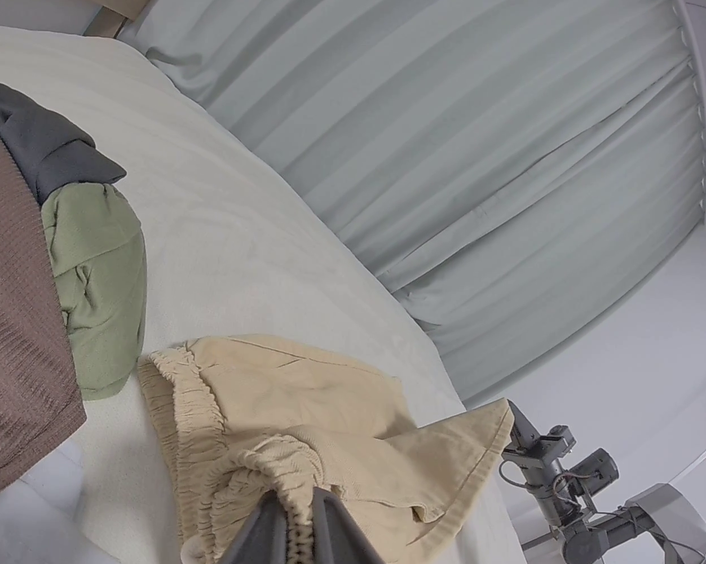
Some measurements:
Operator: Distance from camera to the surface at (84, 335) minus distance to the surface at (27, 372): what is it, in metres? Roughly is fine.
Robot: 0.04 meters.
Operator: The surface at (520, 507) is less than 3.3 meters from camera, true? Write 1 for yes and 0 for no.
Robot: 1
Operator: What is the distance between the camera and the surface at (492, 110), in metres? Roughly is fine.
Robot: 1.06 meters.
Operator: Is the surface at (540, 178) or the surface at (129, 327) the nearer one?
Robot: The surface at (129, 327).
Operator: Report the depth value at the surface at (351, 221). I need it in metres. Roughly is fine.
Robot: 1.21 meters.
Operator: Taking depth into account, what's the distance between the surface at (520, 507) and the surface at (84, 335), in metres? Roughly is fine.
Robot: 2.61 meters.
